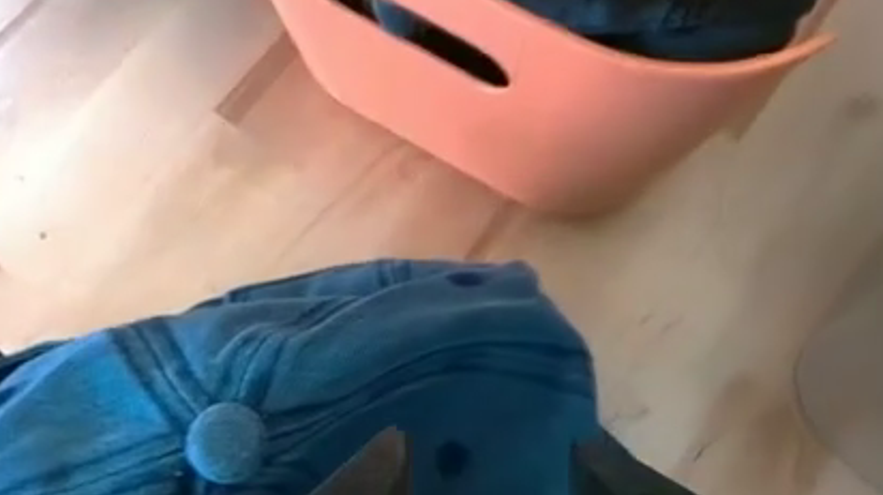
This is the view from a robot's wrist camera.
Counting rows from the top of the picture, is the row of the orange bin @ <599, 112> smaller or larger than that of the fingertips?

Smaller

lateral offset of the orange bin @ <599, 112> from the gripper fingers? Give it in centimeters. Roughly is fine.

Right by 3 cm

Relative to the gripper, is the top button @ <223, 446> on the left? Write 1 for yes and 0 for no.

1

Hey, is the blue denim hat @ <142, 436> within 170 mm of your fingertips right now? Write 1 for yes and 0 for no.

1

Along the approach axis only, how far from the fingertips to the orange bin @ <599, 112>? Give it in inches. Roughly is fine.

3 in

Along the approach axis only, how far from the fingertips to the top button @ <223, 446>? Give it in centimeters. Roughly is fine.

4 cm

